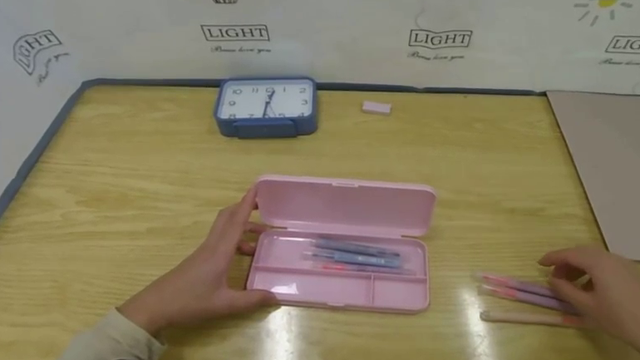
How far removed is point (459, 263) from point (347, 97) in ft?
1.071

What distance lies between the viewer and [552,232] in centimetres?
51.1

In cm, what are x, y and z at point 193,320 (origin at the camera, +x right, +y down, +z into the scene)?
(-11.7, 14.4, 42.6)

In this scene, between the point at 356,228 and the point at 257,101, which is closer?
the point at 356,228

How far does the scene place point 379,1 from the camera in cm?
52.1

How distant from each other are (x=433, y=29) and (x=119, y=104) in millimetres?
498

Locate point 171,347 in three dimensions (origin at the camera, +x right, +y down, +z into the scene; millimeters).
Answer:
(-150, 187, 469)

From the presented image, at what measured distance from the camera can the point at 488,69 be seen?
23.76 inches

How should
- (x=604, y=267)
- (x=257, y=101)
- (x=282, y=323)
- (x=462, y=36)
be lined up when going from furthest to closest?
1. (x=257, y=101)
2. (x=462, y=36)
3. (x=282, y=323)
4. (x=604, y=267)

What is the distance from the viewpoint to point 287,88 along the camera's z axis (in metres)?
0.637

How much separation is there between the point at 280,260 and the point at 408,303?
6.07 inches

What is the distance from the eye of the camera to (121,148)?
2.073ft

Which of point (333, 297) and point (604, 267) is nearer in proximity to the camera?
point (604, 267)

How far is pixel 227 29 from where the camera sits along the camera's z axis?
22.79 inches

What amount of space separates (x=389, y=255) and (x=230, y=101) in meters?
0.340

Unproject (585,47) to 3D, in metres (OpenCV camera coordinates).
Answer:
(0.384, -0.211, 0.551)

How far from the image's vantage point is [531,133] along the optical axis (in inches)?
23.29

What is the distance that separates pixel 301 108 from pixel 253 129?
7.6cm

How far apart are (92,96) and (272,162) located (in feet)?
1.069

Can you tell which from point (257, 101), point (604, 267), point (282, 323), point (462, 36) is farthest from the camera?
point (257, 101)

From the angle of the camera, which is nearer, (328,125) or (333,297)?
(333,297)

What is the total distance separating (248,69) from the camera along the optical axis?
2.099ft

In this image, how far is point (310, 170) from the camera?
585 mm
